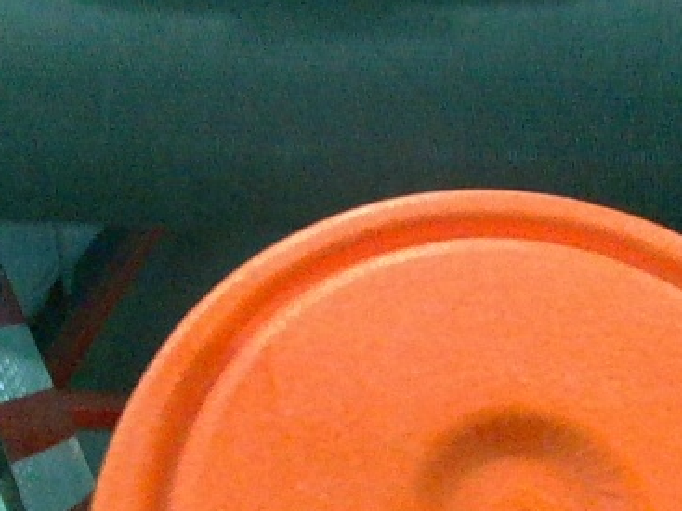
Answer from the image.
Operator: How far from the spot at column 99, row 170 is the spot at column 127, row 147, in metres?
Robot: 0.013 m
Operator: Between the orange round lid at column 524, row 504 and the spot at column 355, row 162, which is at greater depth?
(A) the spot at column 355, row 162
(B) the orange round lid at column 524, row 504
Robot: (A)
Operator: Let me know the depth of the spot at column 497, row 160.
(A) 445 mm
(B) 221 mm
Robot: (B)
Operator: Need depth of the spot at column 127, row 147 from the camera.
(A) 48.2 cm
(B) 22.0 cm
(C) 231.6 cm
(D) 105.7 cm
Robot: (B)
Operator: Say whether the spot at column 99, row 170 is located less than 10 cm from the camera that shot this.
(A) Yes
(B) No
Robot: (B)
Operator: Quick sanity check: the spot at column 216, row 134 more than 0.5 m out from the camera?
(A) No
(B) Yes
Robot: (A)
